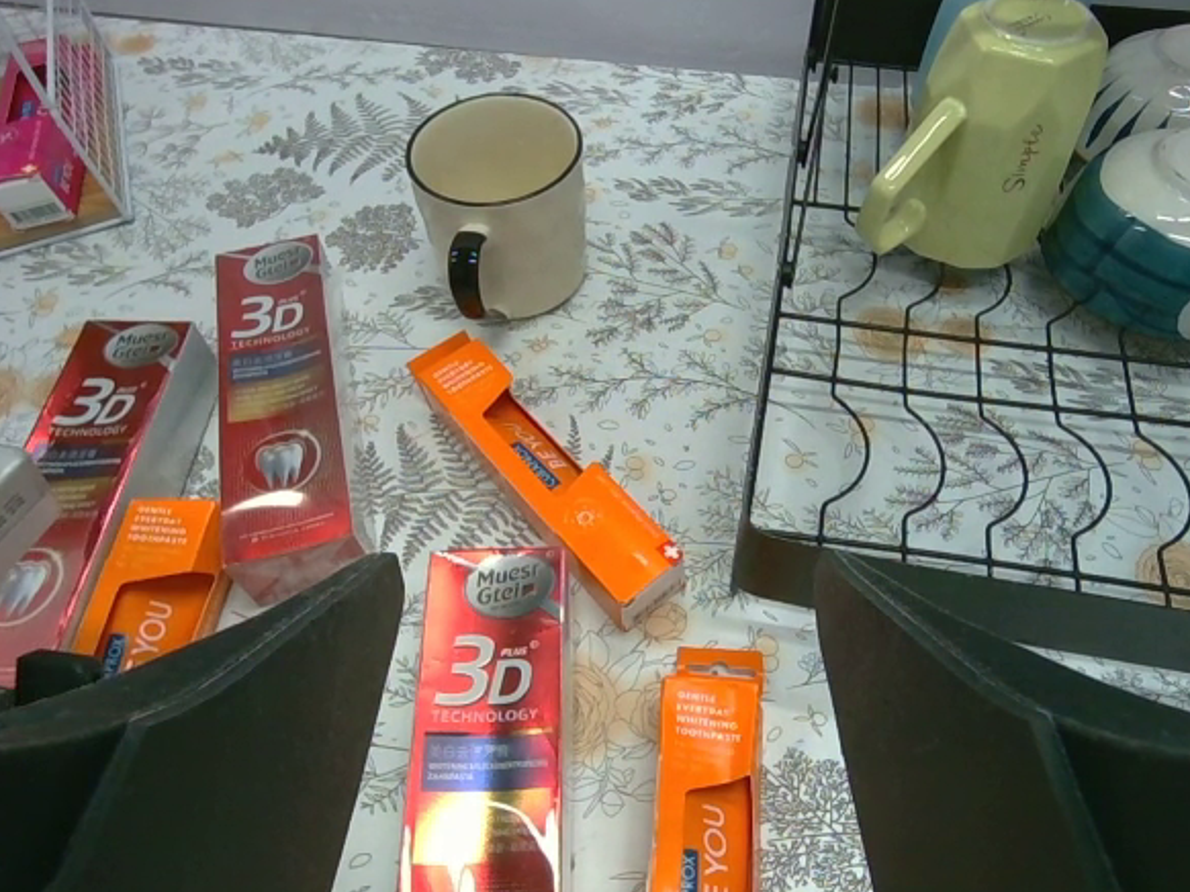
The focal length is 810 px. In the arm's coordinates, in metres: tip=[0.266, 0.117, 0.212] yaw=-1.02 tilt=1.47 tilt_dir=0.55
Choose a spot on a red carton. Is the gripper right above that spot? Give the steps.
Red carton: pixel (295, 526)
Going straight down, the gripper lands at: (630, 803)
Gap right in the picture ≈ -0.139 m
Gap up in the picture ≈ 0.102 m
Picture right, in the arm's axes = (cos(yaw), sin(yaw)) = (cos(-1.02), sin(-1.02)) = (0.523, -0.852)
Picture up, in the arm's axes = (-sin(yaw), cos(yaw)) = (0.852, 0.523)
Move = gap right * picture right + gap up * picture up = -0.139 * (0.523, -0.852) + 0.102 * (0.852, 0.523) = (0.014, 0.172) m
Target = tip + move = (0.266, 0.117) + (0.014, 0.172) = (0.280, 0.289) m
Length of the move = sqrt(0.014^2 + 0.172^2) = 0.173 m
Lined up (within 0.02 m)? 0.173 >= 0.02, so no
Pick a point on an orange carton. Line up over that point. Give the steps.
Orange carton: pixel (626, 561)
Going straight down, the gripper lands at: (630, 803)
Gap right in the picture ≈ 0.000 m
Gap up in the picture ≈ 0.087 m
Picture right, in the arm's axes = (cos(yaw), sin(yaw)) = (cos(-1.02), sin(-1.02)) = (0.523, -0.852)
Picture up, in the arm's axes = (-sin(yaw), cos(yaw)) = (0.852, 0.523)
Move = gap right * picture right + gap up * picture up = 0.000 * (0.523, -0.852) + 0.087 * (0.852, 0.523) = (0.074, 0.046) m
Target = tip + move = (0.266, 0.117) + (0.074, 0.046) = (0.340, 0.163) m
Length of the move = sqrt(0.074^2 + 0.046^2) = 0.087 m
Lined up to begin with (within 0.02 m)? 0.087 >= 0.02, so no
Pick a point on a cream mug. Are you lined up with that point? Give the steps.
Cream mug: pixel (495, 162)
Going straight down, the gripper lands at: (630, 803)
Gap right in the picture ≈ -0.067 m
Gap up in the picture ≈ 0.310 m
Picture right, in the arm's axes = (cos(yaw), sin(yaw)) = (cos(-1.02), sin(-1.02)) = (0.523, -0.852)
Picture up, in the arm's axes = (-sin(yaw), cos(yaw)) = (0.852, 0.523)
Move = gap right * picture right + gap up * picture up = -0.067 * (0.523, -0.852) + 0.310 * (0.852, 0.523) = (0.229, 0.219) m
Target = tip + move = (0.266, 0.117) + (0.229, 0.219) = (0.495, 0.336) m
Length of the move = sqrt(0.229^2 + 0.219^2) = 0.317 m
Lined up (within 0.02 m)? 0.317 >= 0.02, so no
